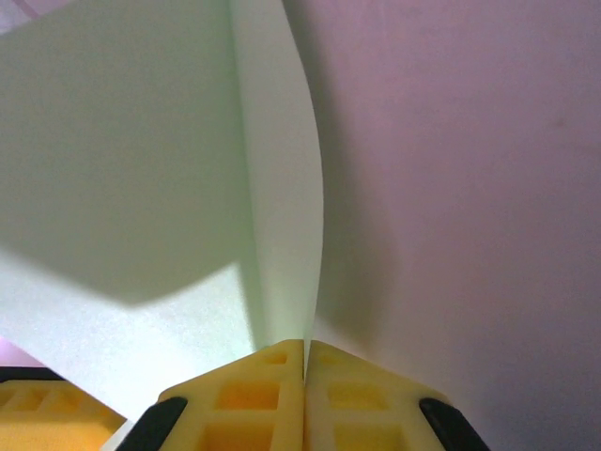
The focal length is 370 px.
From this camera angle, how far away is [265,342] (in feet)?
0.39

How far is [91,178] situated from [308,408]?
0.362 feet

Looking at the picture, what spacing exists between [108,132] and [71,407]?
0.325 feet

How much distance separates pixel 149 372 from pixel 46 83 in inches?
4.43

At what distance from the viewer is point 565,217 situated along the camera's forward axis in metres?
0.05

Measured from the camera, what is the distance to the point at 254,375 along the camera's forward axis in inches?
2.84

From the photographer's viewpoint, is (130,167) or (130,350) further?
(130,350)

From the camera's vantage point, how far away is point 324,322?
9.0 cm

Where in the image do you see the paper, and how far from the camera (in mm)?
(141,169), 118 mm

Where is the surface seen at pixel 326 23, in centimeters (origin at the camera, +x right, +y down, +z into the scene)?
(0.5, -3.4, 6.1)

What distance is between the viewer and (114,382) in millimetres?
149

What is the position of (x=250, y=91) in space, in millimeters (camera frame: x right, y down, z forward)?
(-11, -30, 82)

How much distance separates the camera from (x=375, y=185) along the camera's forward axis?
6.6cm

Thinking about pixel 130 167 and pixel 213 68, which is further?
pixel 130 167

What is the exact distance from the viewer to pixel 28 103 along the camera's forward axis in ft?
0.43

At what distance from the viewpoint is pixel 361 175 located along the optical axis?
0.07m

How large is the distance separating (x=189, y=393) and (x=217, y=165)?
59mm
